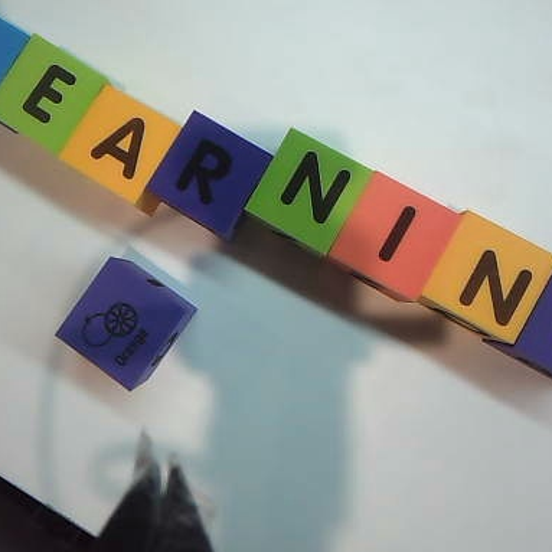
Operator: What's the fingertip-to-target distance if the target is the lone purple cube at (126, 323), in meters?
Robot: Approximately 0.26 m.
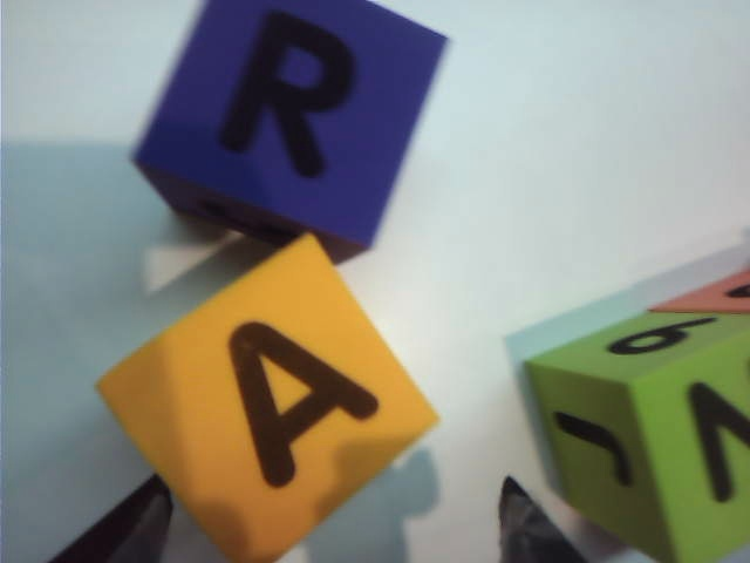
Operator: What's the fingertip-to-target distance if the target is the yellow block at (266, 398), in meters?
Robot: Approximately 0.02 m.
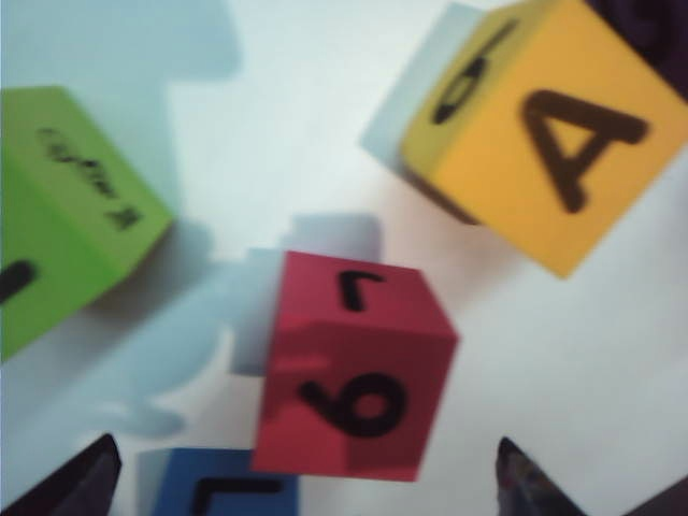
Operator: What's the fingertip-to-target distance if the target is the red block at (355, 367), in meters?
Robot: Approximately 0.03 m.
